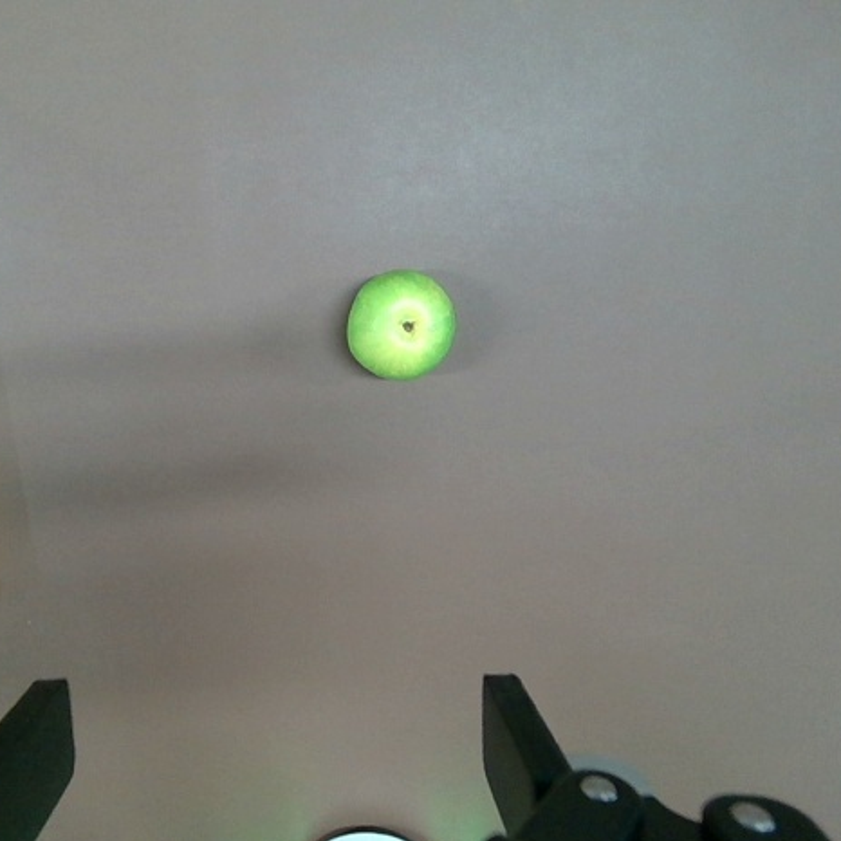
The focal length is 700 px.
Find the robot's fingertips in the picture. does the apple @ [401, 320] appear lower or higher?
higher
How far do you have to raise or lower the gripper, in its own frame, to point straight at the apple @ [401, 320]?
up: 102 mm
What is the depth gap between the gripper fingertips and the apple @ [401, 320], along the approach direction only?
339 mm
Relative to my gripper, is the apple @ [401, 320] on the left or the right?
right
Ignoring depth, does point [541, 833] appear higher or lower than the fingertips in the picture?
lower
